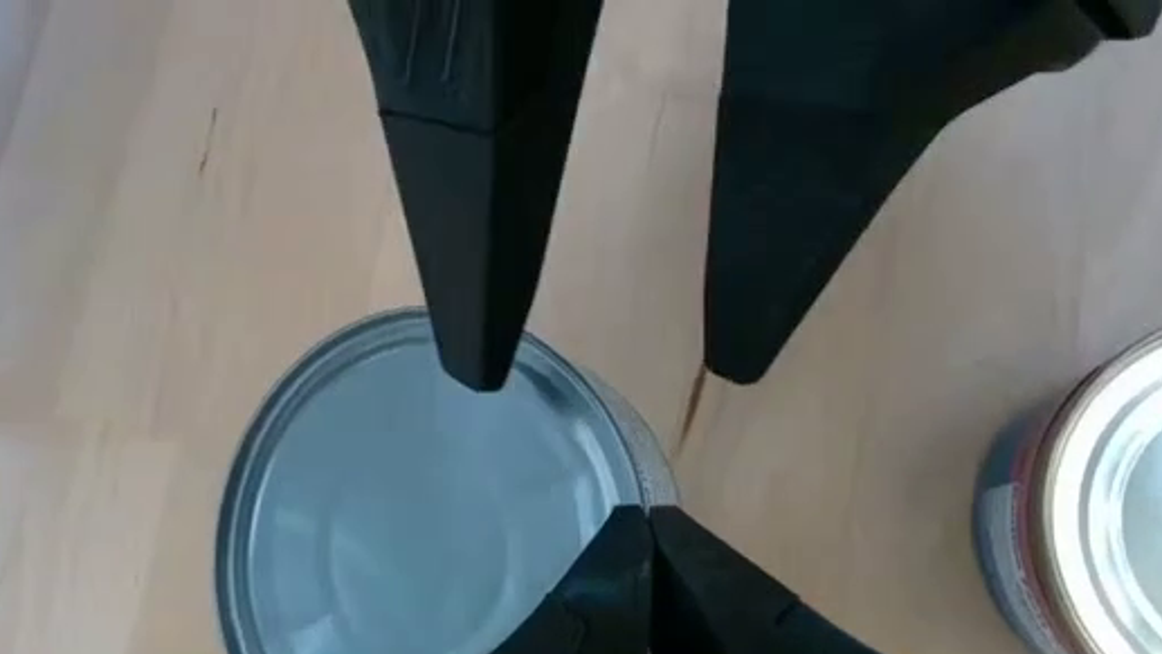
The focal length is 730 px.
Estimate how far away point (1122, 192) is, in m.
0.183
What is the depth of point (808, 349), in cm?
18.9
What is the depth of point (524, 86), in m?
0.077
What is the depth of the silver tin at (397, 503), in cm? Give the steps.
True size ≈ 7.4 cm
Edge pixels: (228, 642), (567, 365)
Size in pixels = √((567 - 228)² + (642 - 365)²) = 438 px
Depth = focal length · true size / size in pixels = 730 · 7.4 / 438 = 12.3 cm
